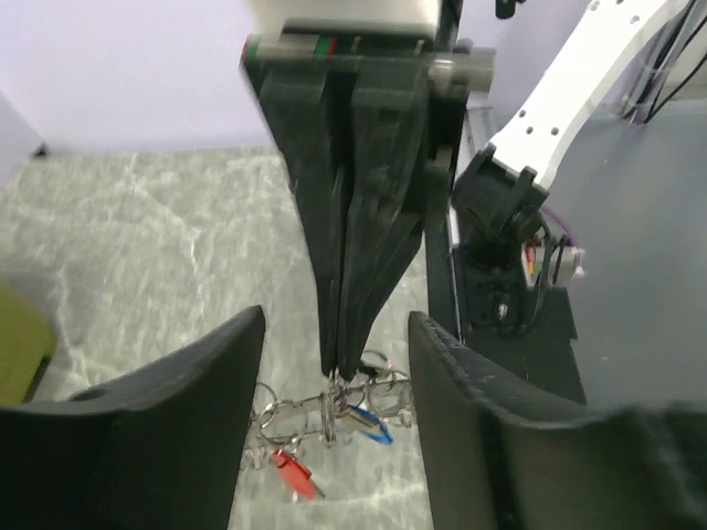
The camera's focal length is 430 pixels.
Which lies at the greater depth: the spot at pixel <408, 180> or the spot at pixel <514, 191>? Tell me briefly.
The spot at pixel <514, 191> is further.

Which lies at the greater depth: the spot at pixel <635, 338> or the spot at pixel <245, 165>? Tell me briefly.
The spot at pixel <245, 165> is further.

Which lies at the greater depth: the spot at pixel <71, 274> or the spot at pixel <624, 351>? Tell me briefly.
The spot at pixel <71, 274> is further.

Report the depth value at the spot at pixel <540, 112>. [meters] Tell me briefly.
About 0.394 m.

